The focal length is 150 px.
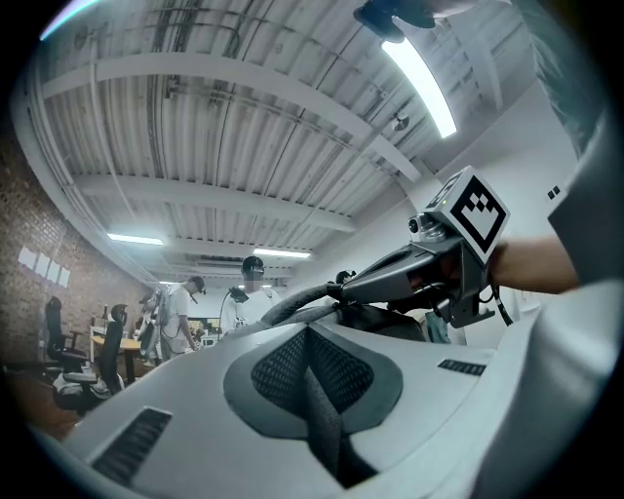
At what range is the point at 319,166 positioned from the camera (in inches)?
78.93

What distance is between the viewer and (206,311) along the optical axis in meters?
4.361

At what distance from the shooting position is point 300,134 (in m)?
1.526

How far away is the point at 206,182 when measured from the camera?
1843 mm

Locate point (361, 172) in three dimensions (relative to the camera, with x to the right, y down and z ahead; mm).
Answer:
(874, -1305, 2333)

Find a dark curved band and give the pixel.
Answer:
[288, 303]

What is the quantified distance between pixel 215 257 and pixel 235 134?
12.244 feet

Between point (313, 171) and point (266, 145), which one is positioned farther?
point (313, 171)

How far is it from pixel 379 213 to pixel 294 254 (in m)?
2.033

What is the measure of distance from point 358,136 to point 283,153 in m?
0.965

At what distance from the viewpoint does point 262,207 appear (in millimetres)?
2250

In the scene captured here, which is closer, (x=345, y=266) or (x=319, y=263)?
(x=345, y=266)

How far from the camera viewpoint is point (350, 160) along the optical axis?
194.4cm

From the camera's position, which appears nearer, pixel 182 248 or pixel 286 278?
pixel 182 248

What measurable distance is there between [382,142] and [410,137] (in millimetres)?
820

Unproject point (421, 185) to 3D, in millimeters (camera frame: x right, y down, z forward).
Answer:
(1899, -1067, 2069)

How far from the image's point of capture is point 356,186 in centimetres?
260.8

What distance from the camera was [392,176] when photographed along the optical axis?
2.416 m
